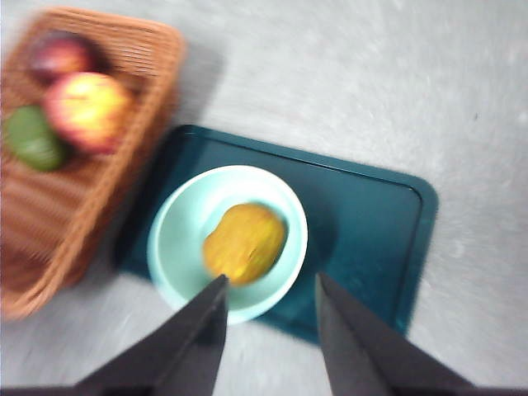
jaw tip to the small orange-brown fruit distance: 0.161 m
